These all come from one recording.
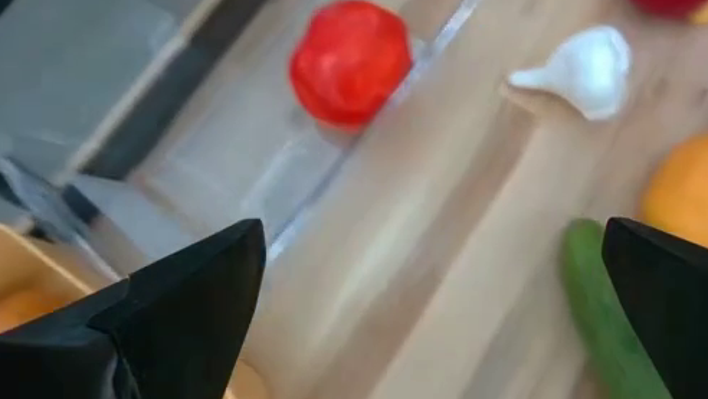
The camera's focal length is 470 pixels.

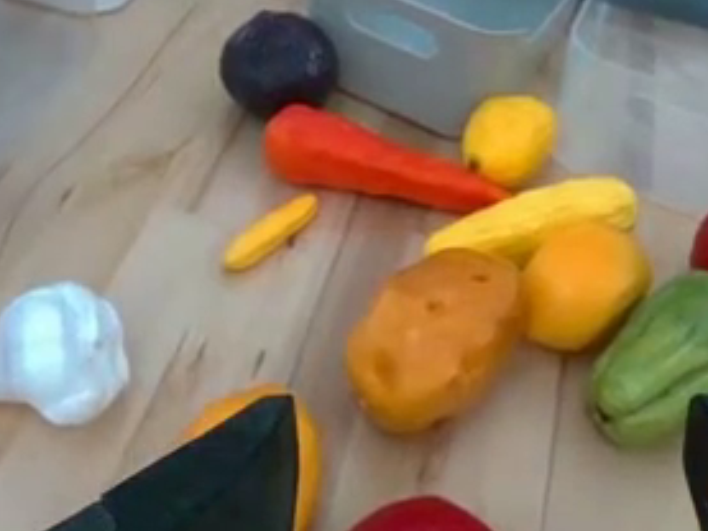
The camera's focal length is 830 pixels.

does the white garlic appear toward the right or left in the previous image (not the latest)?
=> right
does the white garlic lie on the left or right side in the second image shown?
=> left
